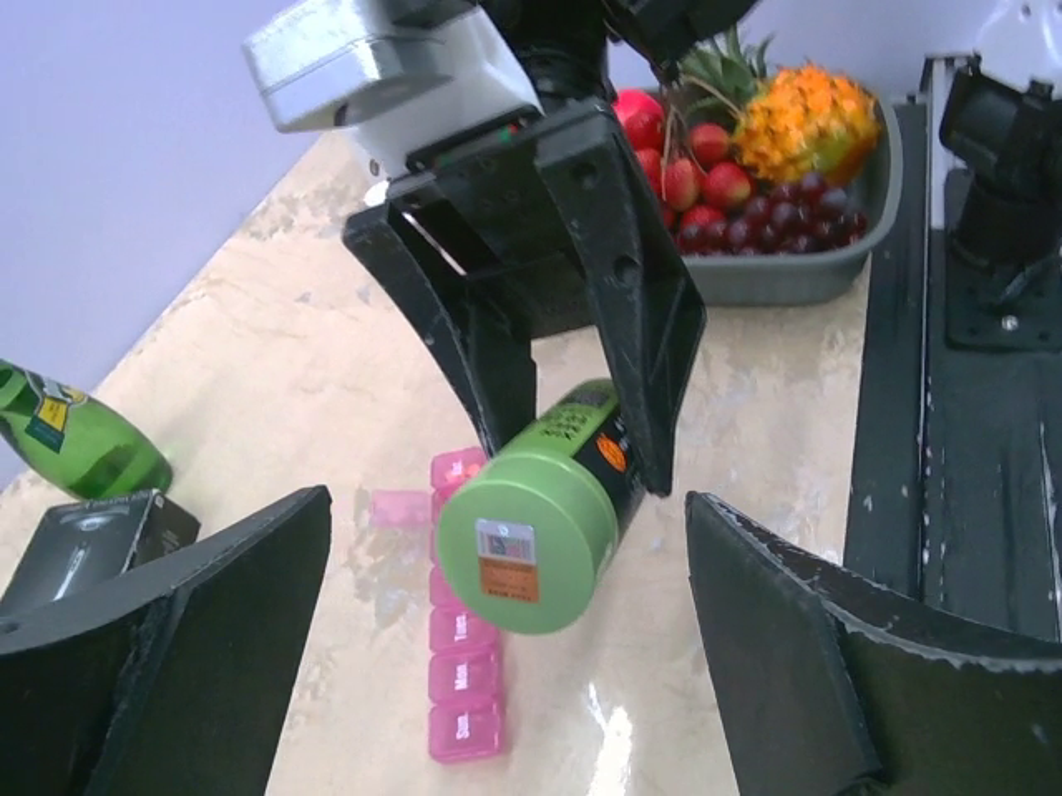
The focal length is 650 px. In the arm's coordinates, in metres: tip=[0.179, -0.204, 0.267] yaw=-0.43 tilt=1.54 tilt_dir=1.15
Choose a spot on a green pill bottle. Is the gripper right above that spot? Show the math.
Green pill bottle: at (528, 534)
Going straight down, the gripper lands at: (547, 577)
Error right in the picture ≈ -0.003 m
Error up in the picture ≈ 0.009 m
Picture right, in the arm's axes = (cos(yaw), sin(yaw)) = (cos(-0.43), sin(-0.43)) = (0.909, -0.417)
Picture up, in the arm's axes = (-sin(yaw), cos(yaw)) = (0.417, 0.909)
Move = error right * picture right + error up * picture up = -0.003 * (0.909, -0.417) + 0.009 * (0.417, 0.909) = (0.001, 0.009) m
Target = tip + move = (0.179, -0.204) + (0.001, 0.009) = (0.180, -0.195) m
Distance to move = sqrt(0.001^2 + 0.009^2) = 0.009 m
Lined up (within 0.02 m)? 0.009 < 0.02, so yes
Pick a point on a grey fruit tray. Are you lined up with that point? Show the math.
Grey fruit tray: at (769, 281)
Going straight down, the gripper lands at: (547, 577)
Error right in the picture ≈ 0.124 m
Error up in the picture ≈ 0.294 m
Picture right, in the arm's axes = (cos(yaw), sin(yaw)) = (cos(-0.43), sin(-0.43)) = (0.909, -0.417)
Picture up, in the arm's axes = (-sin(yaw), cos(yaw)) = (0.417, 0.909)
Move = error right * picture right + error up * picture up = 0.124 * (0.909, -0.417) + 0.294 * (0.417, 0.909) = (0.235, 0.216) m
Target = tip + move = (0.179, -0.204) + (0.235, 0.216) = (0.414, 0.012) m
Distance to move = sqrt(0.235^2 + 0.216^2) = 0.319 m
Lined up (within 0.02 m)? 0.319 >= 0.02, so no
